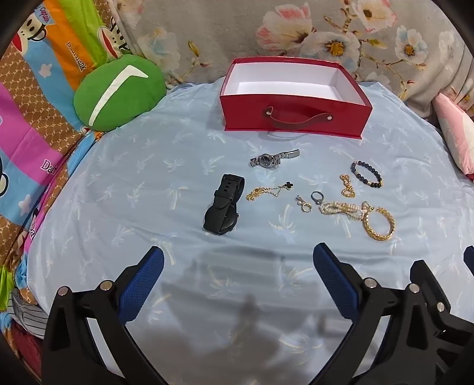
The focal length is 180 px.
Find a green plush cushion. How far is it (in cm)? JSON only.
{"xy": [137, 94], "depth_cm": 51.2}
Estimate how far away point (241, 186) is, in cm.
26.5
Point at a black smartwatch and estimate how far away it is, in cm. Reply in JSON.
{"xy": [221, 217], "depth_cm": 23.7}
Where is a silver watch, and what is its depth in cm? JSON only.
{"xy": [267, 160], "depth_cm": 30.6}
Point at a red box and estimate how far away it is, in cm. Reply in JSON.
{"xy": [321, 106], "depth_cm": 30.4}
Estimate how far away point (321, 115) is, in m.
0.318
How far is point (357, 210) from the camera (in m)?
0.237
